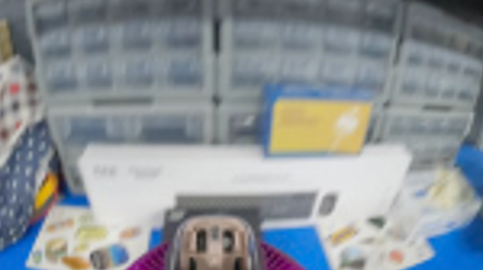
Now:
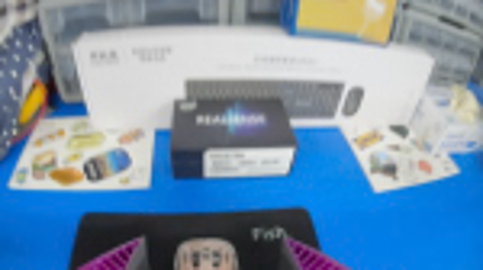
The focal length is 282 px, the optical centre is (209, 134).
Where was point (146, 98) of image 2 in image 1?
[142, 204]
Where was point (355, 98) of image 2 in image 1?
[329, 201]
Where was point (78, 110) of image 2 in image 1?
[85, 202]
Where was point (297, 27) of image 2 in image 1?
[271, 151]
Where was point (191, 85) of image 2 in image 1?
[180, 198]
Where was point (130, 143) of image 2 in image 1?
[130, 238]
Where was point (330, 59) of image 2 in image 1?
[302, 174]
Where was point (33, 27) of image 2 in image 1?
[43, 127]
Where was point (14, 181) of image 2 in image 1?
[31, 261]
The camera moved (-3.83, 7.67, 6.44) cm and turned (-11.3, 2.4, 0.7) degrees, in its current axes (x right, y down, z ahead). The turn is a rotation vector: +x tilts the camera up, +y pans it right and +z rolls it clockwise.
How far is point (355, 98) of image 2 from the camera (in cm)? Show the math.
Same point in image 1: (329, 201)
Lens distortion: too large to triangulate
Estimated depth ≈ 37.9 cm
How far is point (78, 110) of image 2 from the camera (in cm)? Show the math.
Same point in image 1: (85, 202)
Lens distortion: too large to triangulate
Estimated depth ≈ 44.6 cm
